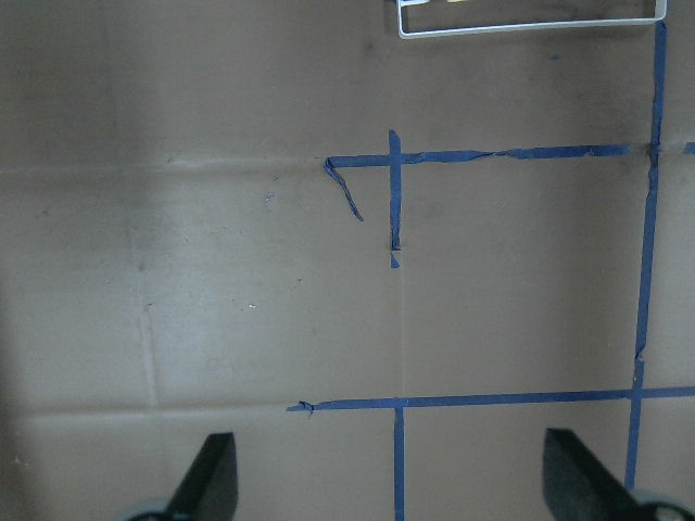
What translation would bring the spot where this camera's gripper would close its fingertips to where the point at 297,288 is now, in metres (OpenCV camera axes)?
(-0.063, -0.031, 0.327)

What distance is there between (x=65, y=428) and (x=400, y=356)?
35.0 cm

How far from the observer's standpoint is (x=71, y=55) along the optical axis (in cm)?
44.8

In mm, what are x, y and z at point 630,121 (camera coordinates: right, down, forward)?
(255, -127, 457)

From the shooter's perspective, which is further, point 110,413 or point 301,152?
point 110,413

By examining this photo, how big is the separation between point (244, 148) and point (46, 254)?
0.218 meters

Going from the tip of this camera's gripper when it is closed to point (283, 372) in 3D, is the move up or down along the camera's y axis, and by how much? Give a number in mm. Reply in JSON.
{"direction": "down", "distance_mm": 55}

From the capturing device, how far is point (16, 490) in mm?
531

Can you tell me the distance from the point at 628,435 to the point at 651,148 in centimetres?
28.8

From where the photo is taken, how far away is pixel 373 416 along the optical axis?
1.679 feet

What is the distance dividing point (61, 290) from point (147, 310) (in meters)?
0.085

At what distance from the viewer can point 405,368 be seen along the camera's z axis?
50.2 cm

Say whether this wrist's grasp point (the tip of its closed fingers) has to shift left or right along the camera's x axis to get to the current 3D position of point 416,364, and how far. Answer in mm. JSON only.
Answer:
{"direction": "right", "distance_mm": 54}

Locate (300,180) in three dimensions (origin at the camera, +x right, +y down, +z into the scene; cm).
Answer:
(-4.6, -7.4, 46.8)

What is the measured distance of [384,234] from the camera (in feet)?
1.566

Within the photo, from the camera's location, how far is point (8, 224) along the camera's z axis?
1.564ft

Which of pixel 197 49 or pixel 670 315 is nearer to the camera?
pixel 197 49

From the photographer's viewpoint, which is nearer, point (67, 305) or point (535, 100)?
point (535, 100)

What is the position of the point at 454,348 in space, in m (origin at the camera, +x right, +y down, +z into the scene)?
(0.103, 0.087, 0.498)

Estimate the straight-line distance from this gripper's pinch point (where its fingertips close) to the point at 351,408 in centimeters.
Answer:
36.2

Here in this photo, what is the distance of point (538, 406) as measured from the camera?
1.669 ft

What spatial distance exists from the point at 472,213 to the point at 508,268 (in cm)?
6.4

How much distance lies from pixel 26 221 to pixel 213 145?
19.4 centimetres

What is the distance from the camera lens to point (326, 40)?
1.461ft

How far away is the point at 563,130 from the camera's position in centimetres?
45.9
